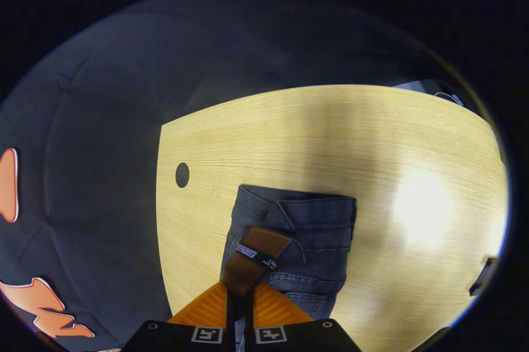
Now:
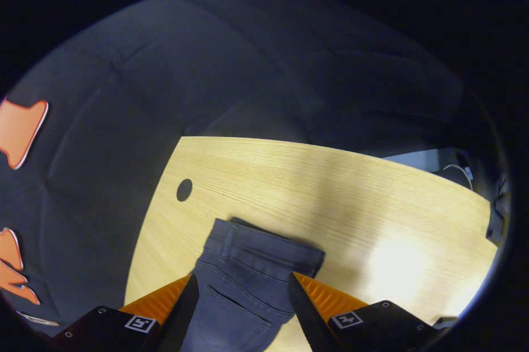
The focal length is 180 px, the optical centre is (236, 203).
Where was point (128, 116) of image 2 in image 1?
[98, 124]
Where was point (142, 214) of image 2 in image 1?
[152, 213]
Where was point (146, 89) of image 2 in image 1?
[106, 94]
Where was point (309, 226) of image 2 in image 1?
[322, 171]
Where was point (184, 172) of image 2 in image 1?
[176, 158]
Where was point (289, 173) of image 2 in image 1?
[281, 122]
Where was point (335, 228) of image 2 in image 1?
[351, 166]
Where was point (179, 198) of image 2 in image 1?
[180, 185]
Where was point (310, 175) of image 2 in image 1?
[305, 118]
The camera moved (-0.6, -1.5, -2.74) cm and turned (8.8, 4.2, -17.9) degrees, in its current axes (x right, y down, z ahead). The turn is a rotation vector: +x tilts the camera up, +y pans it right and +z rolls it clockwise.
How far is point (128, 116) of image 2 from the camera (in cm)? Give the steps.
Same point in image 1: (98, 124)
Lens distortion: too large to triangulate
Estimated depth ≈ 32.4 cm
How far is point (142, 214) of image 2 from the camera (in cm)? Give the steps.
Same point in image 1: (152, 213)
Lens distortion: too large to triangulate
Estimated depth ≈ 47.9 cm
